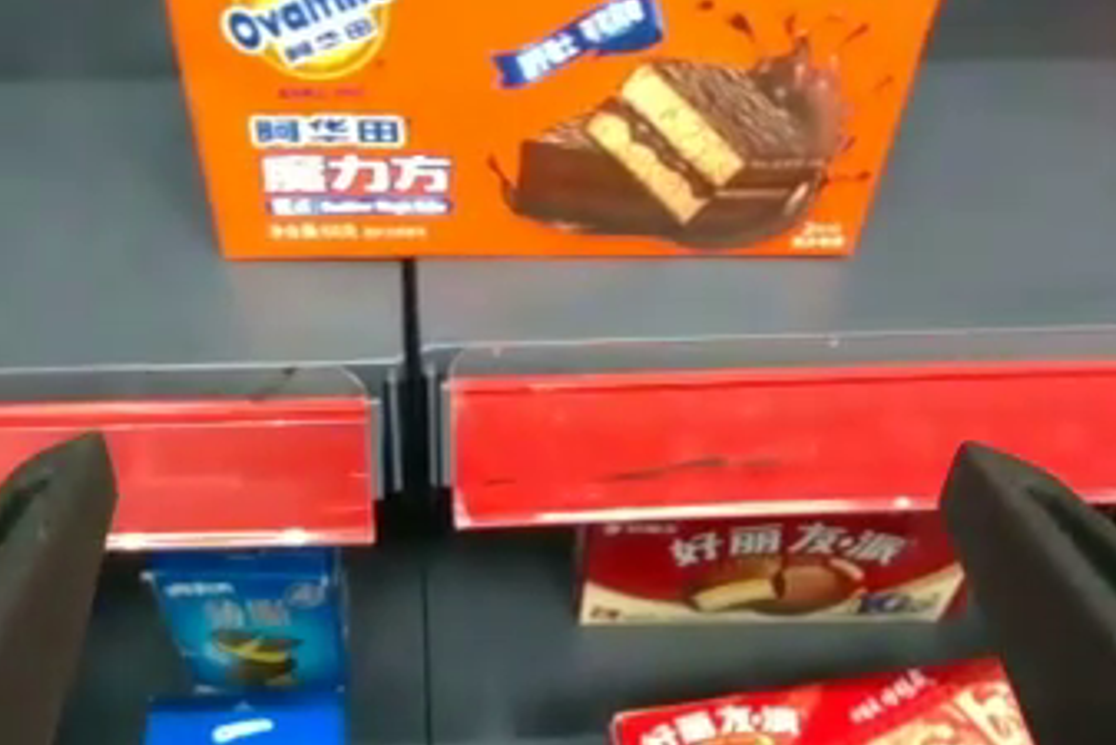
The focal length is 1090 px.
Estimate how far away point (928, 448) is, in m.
0.29
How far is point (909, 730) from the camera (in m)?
0.54
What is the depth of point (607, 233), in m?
0.30
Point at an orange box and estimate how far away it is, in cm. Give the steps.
Pixel: (498, 81)
Edge pixels: (187, 84), (909, 84)
Size in pixels = 909 - 187 = 722 px
Physical size ≈ 17.6 cm
Distance from the camera = focal length × physical size / size in pixels = 1090 × 17.6 / 722 = 26.6 cm
